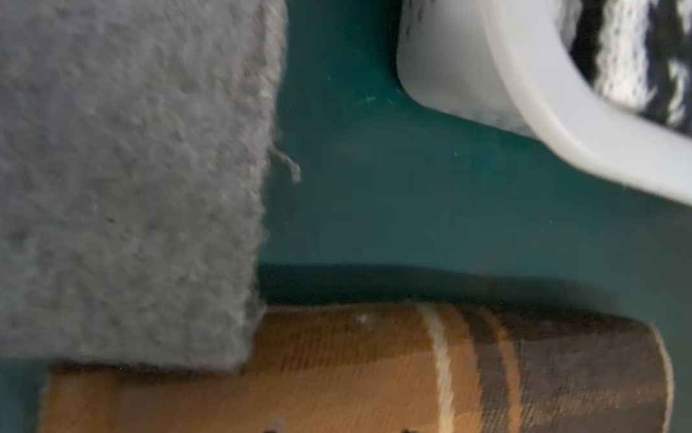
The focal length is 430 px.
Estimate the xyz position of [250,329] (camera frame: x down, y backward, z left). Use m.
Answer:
(0.033, -0.136, 0.030)

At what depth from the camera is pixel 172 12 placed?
11.2cm

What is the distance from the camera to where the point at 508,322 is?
0.185m

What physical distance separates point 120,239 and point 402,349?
97mm

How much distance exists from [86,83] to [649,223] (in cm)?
28.1

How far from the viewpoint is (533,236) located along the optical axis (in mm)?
215

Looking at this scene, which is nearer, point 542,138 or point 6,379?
point 542,138

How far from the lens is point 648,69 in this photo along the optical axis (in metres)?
0.111

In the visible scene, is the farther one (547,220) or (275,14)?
(547,220)

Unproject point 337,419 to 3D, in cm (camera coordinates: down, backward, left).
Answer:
(6.2, -14.0, 0.3)

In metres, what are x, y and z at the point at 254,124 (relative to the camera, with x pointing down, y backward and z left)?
(-0.024, -0.123, 0.026)

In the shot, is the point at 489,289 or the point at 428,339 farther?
the point at 489,289

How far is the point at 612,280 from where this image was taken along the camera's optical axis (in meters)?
0.238

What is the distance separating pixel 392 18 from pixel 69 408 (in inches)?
6.67

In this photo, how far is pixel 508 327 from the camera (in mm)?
183

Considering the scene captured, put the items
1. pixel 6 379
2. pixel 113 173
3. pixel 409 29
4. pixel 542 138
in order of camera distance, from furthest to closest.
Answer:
1. pixel 409 29
2. pixel 6 379
3. pixel 113 173
4. pixel 542 138

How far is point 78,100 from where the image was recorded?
0.106 metres

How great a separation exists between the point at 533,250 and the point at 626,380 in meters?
0.068

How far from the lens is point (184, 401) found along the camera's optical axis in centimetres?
12.6

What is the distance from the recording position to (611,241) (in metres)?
0.238

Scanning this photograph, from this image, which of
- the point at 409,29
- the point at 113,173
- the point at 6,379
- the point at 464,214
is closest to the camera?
the point at 113,173

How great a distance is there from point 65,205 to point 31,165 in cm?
1.1
